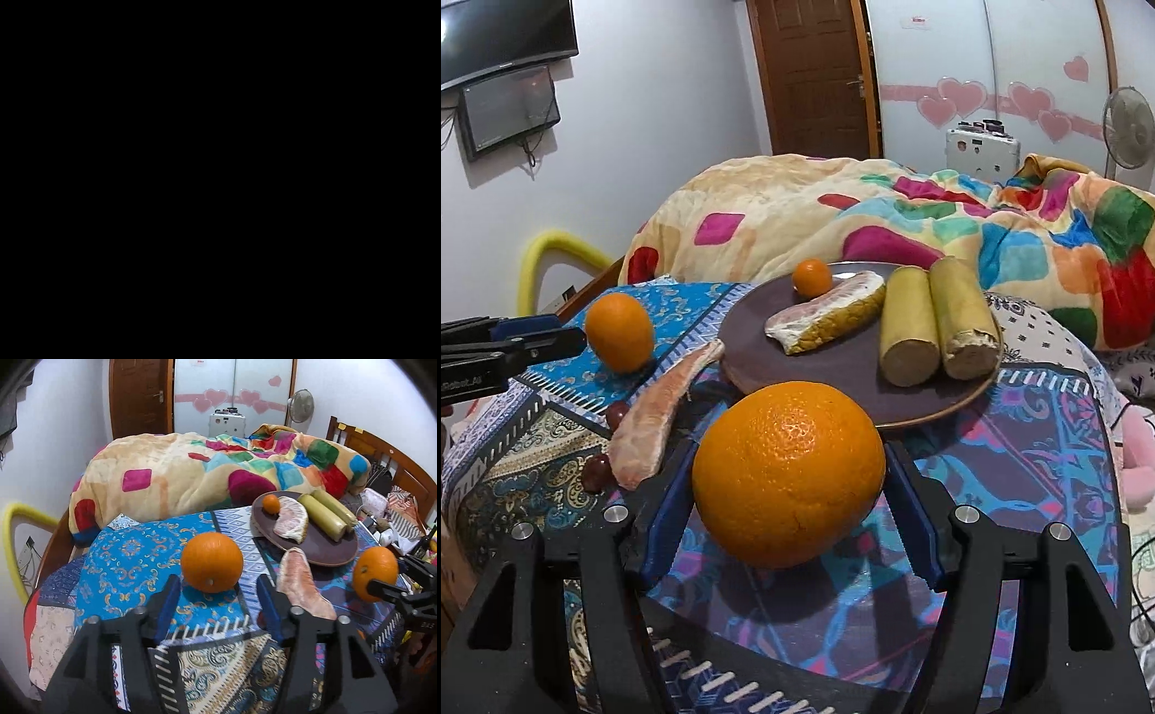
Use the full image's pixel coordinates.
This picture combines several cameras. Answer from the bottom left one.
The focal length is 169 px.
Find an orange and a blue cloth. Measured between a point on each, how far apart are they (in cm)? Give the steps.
Orange: pixel (212, 562), depth ≈ 14.0 cm
Blue cloth: pixel (123, 561), depth ≈ 20.0 cm
Gap in the image plane ≈ 12.5 cm
Depth gap = 20.0 - 14.0 = 6.0 cm
Total distance = √(gap in the image plane² + depth gap²) = √(12.5² + 6.0²) = 13.9 cm
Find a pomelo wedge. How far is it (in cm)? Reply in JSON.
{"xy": [292, 523], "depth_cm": 23.3}
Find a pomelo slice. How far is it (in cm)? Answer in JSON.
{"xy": [303, 585], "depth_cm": 14.8}
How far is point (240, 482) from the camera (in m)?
0.421
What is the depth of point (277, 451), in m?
0.815
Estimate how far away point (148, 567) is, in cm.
19.7
